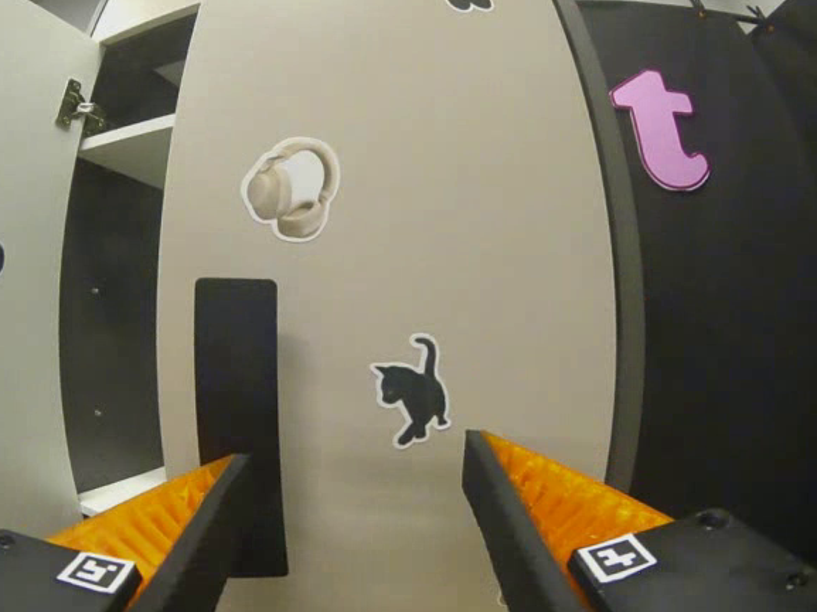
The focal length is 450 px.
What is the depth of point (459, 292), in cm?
22.4
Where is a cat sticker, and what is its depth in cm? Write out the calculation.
Pixel: (412, 390)
Opposite edges: (376, 399), (444, 384)
Size in pixels = √((444 − 376)² + (399 − 384)²) = 70 px
Physical size ≈ 3.5 cm
Distance = focal length × physical size ÷ size in pixels = 450 × 3.5 ÷ 70 = 22.5 cm
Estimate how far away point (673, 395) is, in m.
0.54
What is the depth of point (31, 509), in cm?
29.3
